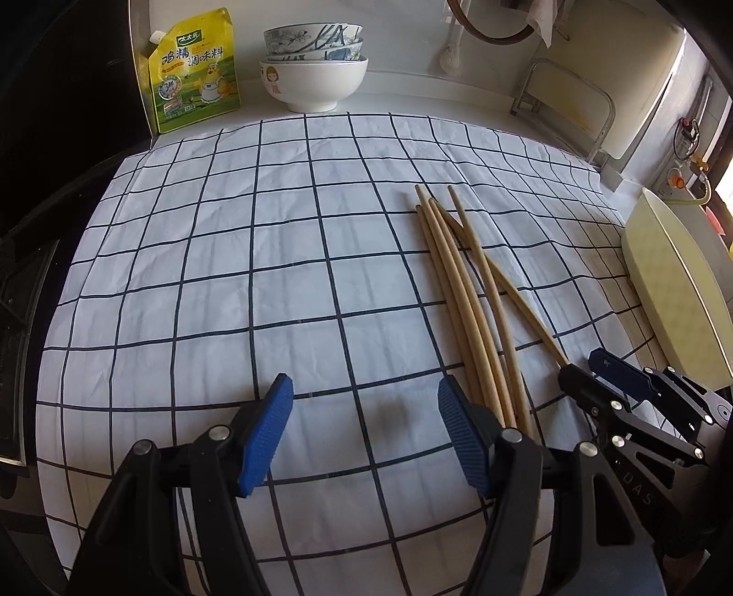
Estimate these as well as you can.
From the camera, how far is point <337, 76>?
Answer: Somewhere near 9 inches.
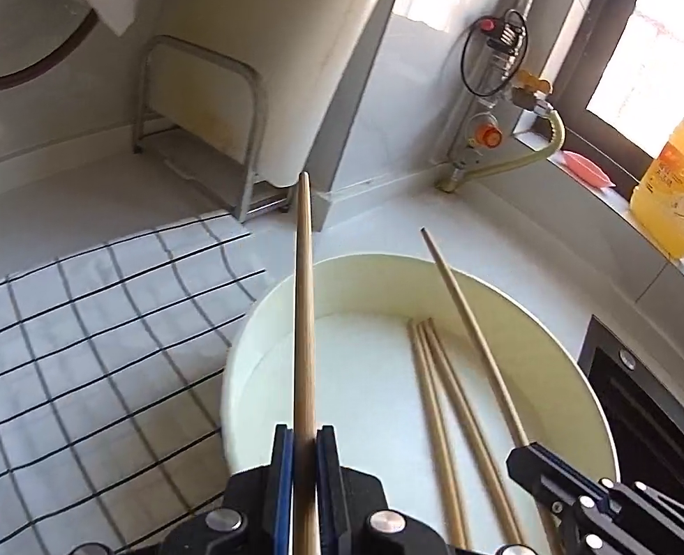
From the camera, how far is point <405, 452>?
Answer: Somewhere near 11 inches.
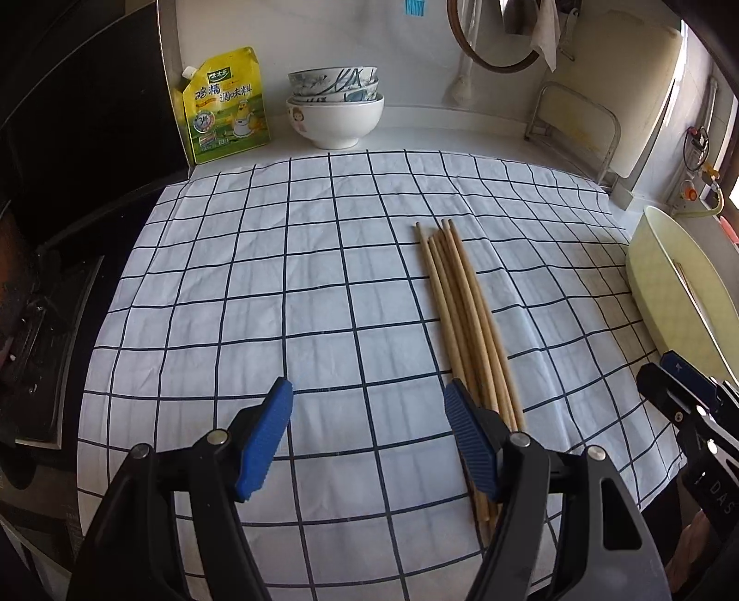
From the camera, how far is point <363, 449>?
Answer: Somewhere near 6 inches.
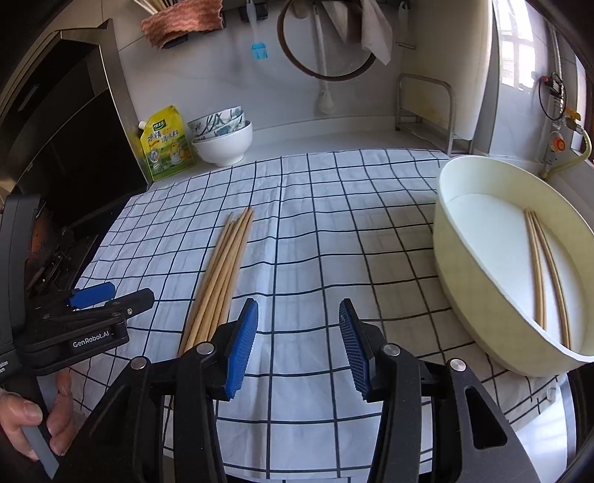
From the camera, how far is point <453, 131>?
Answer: Somewhere near 12 inches.
